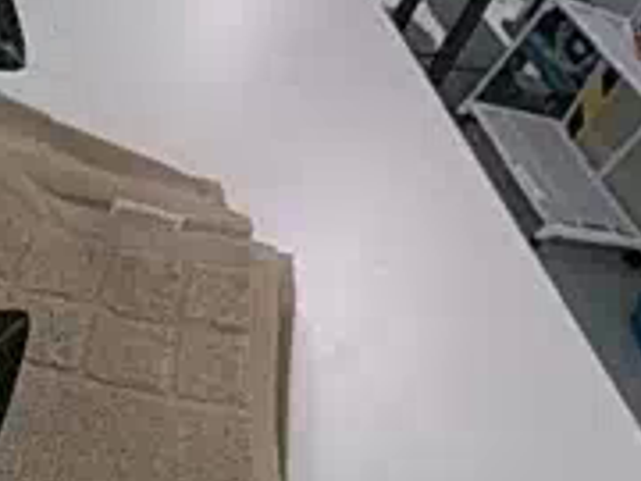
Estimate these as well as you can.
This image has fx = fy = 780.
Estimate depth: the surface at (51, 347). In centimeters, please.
approx. 27.8cm
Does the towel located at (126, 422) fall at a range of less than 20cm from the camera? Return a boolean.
false
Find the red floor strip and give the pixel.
I'd need a view that shows the red floor strip, and this one doesn't.
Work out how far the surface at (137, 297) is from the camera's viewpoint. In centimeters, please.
approx. 30.6cm
